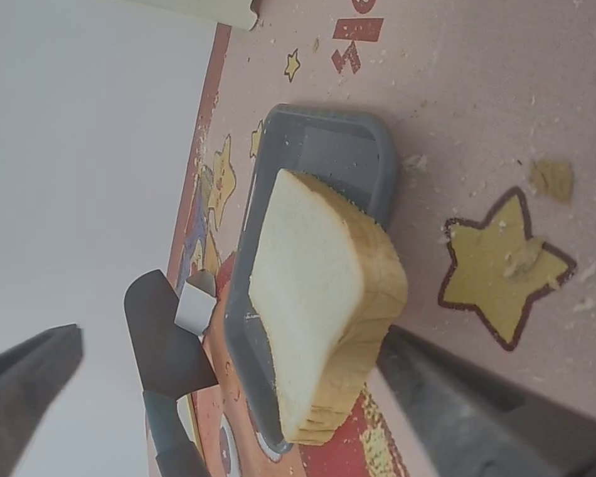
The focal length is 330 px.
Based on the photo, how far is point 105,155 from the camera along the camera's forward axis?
1.367ft

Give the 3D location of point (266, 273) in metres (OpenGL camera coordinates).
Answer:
(-0.015, -0.017, -0.156)

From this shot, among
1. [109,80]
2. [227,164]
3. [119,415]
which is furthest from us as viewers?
[119,415]

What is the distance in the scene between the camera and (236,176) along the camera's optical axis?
0.884 ft

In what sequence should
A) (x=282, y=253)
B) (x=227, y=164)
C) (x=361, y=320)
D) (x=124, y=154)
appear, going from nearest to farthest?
(x=361, y=320) < (x=282, y=253) < (x=227, y=164) < (x=124, y=154)

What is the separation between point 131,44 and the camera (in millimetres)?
342

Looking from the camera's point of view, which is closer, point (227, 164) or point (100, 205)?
point (227, 164)

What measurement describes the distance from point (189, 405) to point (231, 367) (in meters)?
0.151

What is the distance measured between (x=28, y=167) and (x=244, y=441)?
0.468 metres

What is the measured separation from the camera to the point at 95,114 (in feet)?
1.236

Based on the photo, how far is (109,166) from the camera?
429mm

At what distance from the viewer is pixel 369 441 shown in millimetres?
118

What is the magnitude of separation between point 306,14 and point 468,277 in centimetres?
16.8

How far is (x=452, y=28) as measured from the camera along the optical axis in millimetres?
89

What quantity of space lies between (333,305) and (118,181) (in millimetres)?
470

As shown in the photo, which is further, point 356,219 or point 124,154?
point 124,154

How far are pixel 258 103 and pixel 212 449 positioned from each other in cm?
30.3

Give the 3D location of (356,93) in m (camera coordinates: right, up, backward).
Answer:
(0.027, 0.061, -0.132)

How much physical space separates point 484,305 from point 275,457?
152 mm

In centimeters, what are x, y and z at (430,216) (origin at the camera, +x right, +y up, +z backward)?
(4.2, 0.6, -10.3)

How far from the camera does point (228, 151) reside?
0.290 metres

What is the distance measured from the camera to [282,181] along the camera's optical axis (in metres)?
0.154

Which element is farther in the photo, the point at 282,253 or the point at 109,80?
the point at 109,80
